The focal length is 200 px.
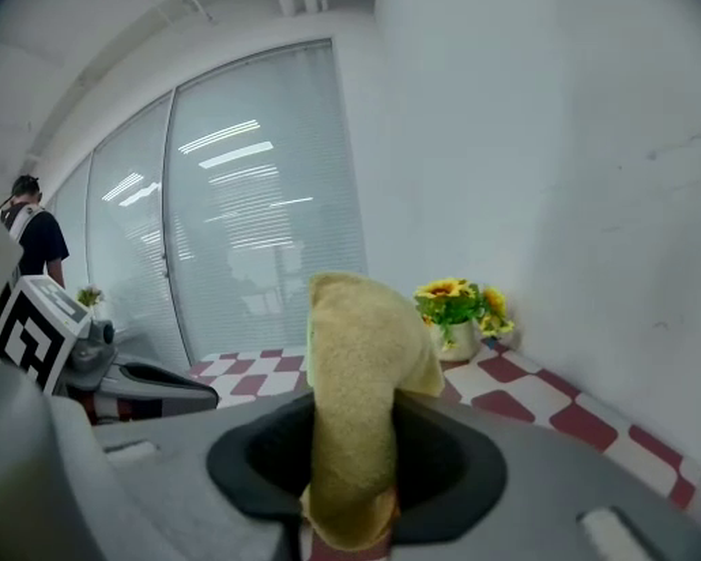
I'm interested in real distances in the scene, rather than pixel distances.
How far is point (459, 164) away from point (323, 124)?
70.7 cm

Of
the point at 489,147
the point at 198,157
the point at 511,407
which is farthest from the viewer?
the point at 198,157

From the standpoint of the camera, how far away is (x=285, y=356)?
497 mm

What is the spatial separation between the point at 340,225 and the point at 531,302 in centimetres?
74.5

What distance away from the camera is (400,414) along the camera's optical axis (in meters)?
0.083

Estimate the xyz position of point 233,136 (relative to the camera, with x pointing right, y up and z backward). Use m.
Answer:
(-0.602, 0.735, -0.856)

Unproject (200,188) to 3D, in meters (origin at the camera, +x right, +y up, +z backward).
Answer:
(-0.774, 0.477, -0.887)

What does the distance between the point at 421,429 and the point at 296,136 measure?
111.3 centimetres

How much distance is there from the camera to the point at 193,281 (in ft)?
3.064

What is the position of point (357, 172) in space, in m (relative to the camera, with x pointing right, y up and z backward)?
(0.027, 0.477, -0.846)

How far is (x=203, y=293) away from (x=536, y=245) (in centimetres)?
127.1

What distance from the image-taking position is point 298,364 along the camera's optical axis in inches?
17.47

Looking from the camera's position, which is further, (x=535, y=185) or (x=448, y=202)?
(x=448, y=202)

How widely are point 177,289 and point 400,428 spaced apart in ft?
4.264

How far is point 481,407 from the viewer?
0.724ft

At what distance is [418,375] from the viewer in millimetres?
110

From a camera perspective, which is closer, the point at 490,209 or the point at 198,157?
the point at 490,209

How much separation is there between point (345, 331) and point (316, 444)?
56 millimetres

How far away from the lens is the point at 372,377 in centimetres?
9.3

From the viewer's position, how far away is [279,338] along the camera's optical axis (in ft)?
3.108

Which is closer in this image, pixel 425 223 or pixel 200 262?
pixel 425 223

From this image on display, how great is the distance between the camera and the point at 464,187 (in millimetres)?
457

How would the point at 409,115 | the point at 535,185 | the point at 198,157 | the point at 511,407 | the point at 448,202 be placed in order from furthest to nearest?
the point at 198,157
the point at 409,115
the point at 448,202
the point at 535,185
the point at 511,407
